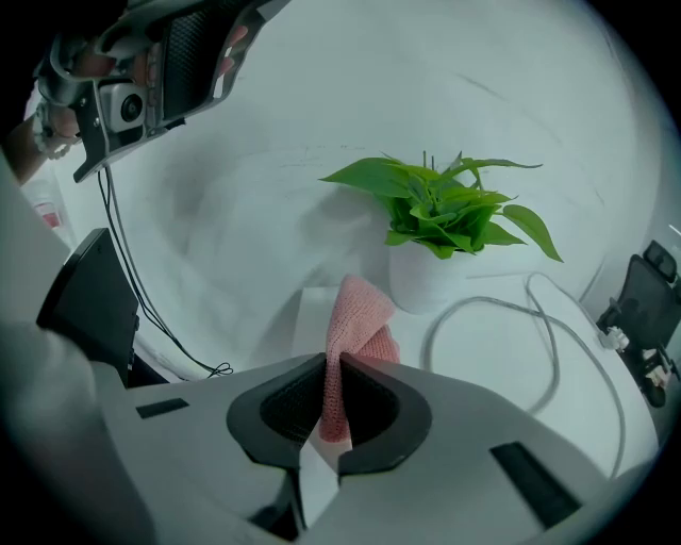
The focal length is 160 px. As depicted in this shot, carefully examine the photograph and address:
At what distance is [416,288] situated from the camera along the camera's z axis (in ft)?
0.55

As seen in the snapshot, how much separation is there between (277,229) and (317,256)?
6.9cm

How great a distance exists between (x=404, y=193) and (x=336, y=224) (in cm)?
10.8

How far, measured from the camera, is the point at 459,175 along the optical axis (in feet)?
0.54

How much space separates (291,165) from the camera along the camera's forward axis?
169 mm

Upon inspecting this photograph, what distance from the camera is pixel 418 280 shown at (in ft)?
0.53

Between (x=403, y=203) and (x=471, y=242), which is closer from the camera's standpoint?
(x=471, y=242)

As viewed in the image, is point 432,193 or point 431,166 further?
point 431,166

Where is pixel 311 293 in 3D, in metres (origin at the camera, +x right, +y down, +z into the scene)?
(-0.043, 0.031, 0.235)

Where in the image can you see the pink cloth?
(356, 314)

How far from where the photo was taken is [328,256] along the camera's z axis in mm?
237

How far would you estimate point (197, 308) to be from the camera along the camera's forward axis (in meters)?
0.28

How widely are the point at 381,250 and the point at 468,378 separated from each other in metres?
0.19

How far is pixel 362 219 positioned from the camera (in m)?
0.21

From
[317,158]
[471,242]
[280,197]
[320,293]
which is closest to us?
[471,242]

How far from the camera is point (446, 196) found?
0.380ft

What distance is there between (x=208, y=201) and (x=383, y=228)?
25.6 cm

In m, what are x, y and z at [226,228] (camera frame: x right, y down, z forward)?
(-0.168, -0.065, 0.204)
